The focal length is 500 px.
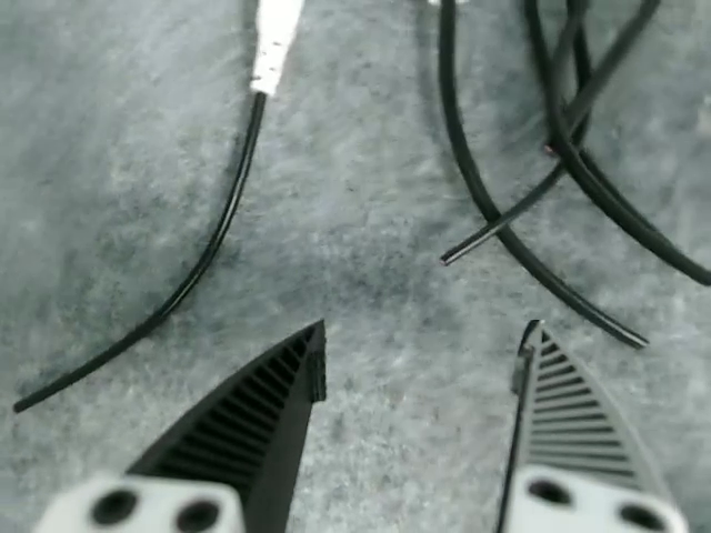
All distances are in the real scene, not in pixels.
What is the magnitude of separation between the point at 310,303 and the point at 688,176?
0.120 m

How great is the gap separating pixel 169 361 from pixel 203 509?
91 millimetres

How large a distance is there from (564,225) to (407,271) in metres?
0.050

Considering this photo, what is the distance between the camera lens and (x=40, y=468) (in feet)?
0.520

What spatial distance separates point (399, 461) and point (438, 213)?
0.250ft

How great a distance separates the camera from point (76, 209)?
16.0 cm

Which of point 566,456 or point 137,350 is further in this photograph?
point 137,350

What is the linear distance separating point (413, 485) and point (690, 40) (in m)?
0.160

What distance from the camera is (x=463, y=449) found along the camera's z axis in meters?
0.151

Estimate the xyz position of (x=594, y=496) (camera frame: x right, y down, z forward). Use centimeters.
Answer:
(3.4, 3.3, 7.1)

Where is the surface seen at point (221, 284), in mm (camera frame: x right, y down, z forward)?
(-42, 6, 157)

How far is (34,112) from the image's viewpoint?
0.162 meters

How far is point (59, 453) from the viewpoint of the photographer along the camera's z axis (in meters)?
0.158

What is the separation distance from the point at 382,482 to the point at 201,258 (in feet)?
0.288

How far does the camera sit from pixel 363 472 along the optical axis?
153 millimetres

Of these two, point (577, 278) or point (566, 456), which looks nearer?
point (566, 456)

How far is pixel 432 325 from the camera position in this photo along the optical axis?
0.501ft

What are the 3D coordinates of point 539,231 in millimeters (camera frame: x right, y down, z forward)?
(56, -11, 153)

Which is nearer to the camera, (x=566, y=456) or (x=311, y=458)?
(x=566, y=456)

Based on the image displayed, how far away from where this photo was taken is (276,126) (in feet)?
0.519

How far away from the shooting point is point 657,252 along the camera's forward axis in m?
0.134
